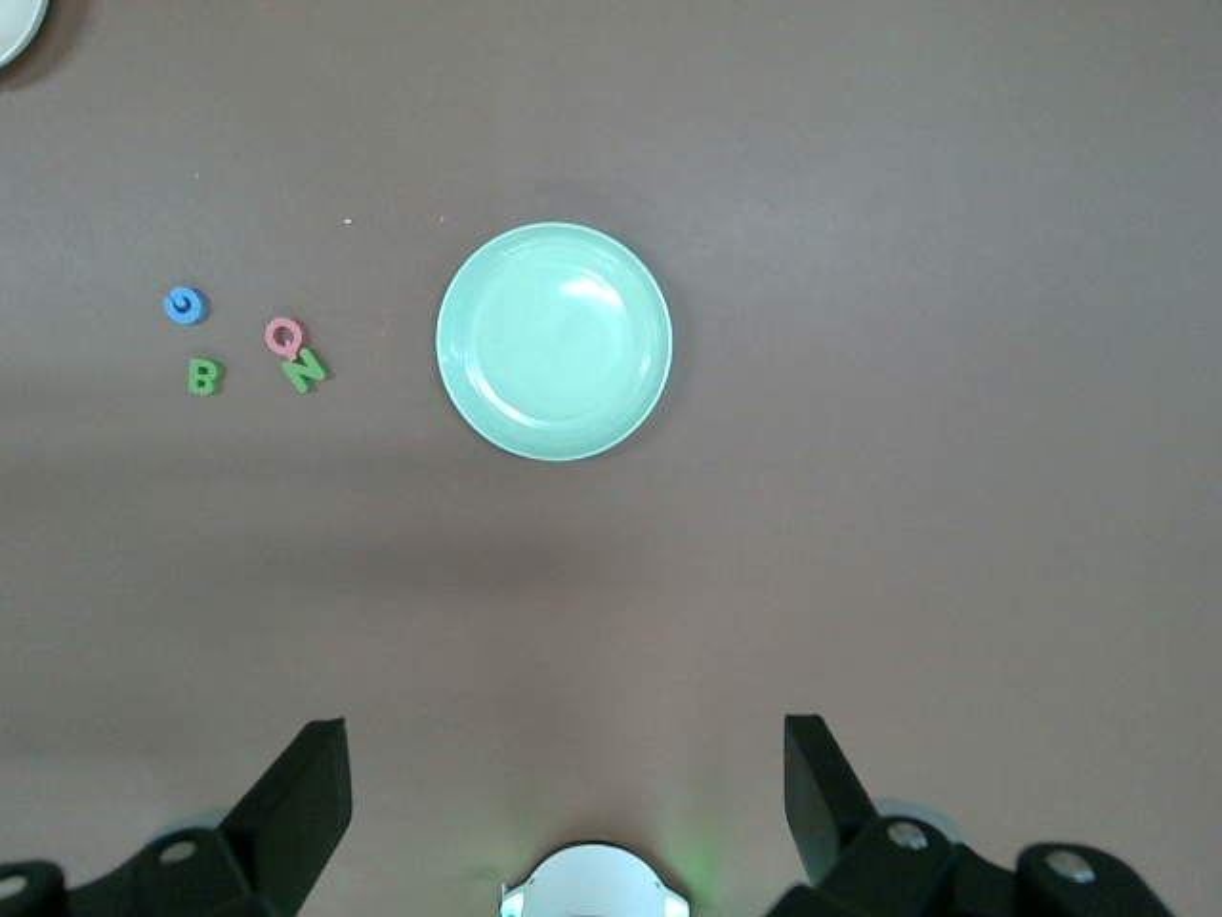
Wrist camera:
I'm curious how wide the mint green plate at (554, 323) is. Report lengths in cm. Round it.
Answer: Looks like 20 centimetres.
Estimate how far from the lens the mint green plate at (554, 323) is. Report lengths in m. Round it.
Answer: It's 0.64 metres away.
